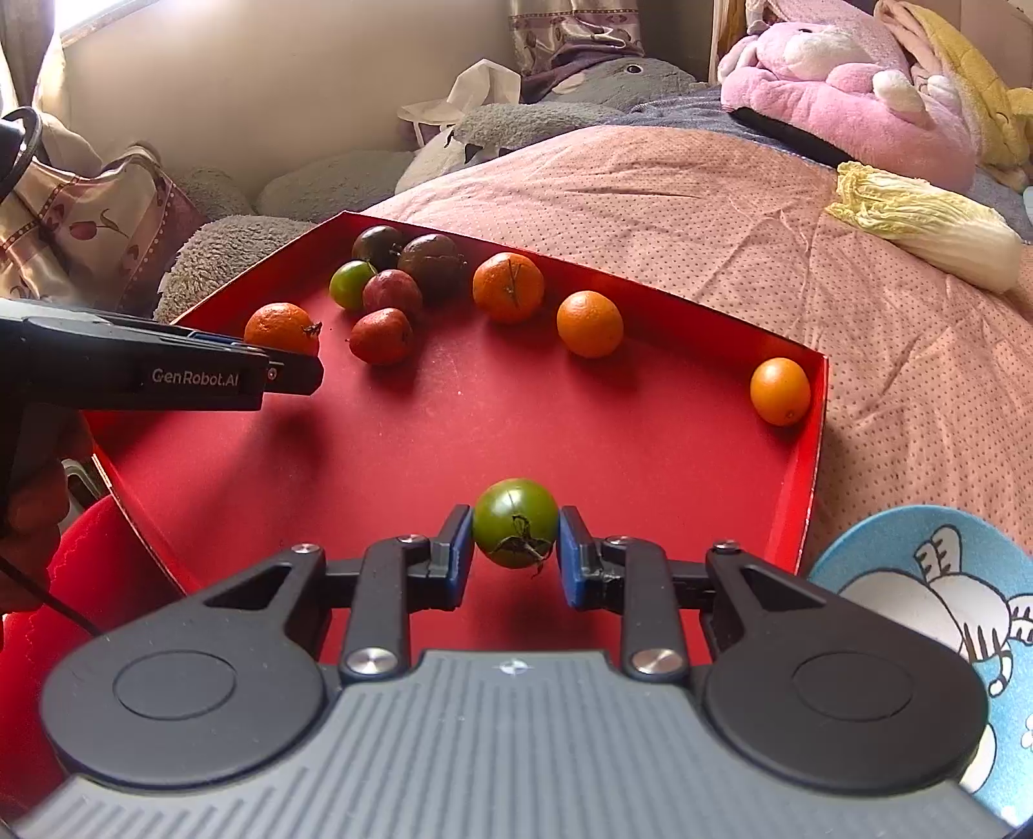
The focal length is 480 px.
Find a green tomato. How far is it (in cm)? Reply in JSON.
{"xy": [515, 522], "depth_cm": 13.2}
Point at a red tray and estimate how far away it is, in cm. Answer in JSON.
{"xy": [811, 451], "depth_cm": 17.4}
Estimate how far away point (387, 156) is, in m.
1.046
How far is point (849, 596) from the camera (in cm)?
15.0
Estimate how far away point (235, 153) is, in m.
0.892
